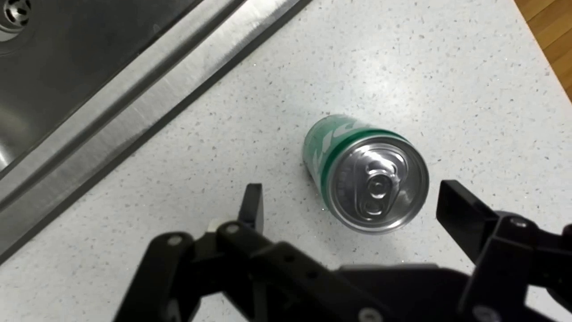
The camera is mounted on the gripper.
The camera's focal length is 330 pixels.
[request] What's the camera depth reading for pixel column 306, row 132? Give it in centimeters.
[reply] 27.6 centimetres.
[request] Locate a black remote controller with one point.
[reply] I can't find the black remote controller in this picture.
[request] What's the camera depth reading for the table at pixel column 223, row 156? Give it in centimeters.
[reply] 27.3 centimetres.
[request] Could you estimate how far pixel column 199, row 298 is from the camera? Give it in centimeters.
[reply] 11.6 centimetres.
